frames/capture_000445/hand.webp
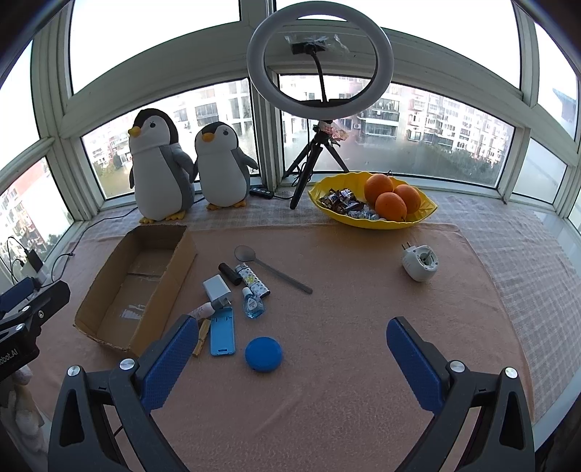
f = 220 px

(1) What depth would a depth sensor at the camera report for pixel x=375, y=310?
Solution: 32.4 centimeters.
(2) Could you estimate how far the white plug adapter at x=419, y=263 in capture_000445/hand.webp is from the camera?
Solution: 32.9 centimeters.
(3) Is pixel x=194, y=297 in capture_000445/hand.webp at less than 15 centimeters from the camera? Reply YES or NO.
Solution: NO.
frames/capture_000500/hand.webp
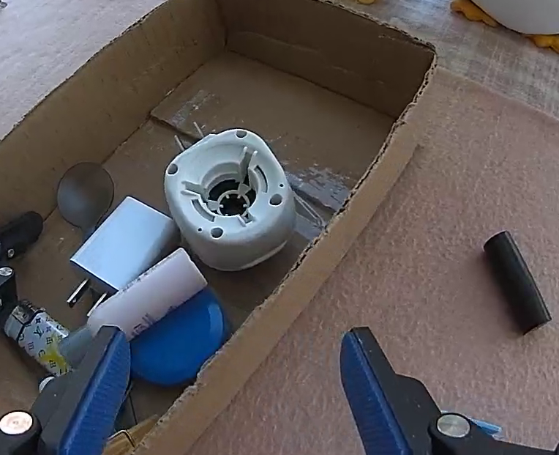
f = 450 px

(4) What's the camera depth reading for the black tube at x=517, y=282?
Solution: 20.0 centimeters.
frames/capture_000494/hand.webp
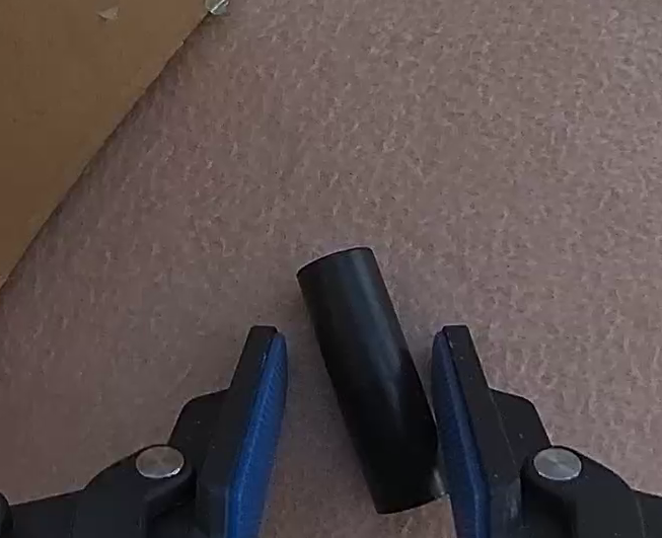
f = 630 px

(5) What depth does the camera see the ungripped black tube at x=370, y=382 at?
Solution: 11.9 centimeters.
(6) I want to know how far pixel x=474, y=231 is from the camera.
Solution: 13.5 centimeters.
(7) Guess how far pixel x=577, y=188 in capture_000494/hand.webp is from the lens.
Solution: 13.5 centimeters.
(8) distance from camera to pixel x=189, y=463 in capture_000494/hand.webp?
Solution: 8.4 centimeters.
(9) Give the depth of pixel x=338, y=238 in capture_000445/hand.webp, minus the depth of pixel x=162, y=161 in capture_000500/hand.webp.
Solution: 18.0 centimeters.
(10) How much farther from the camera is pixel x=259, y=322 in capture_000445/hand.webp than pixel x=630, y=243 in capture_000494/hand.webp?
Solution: 18.9 centimeters.
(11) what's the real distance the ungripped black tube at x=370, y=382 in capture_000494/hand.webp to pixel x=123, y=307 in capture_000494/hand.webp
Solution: 5.9 centimeters.
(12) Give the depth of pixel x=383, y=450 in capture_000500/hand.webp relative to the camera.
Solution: 7.9 centimeters.
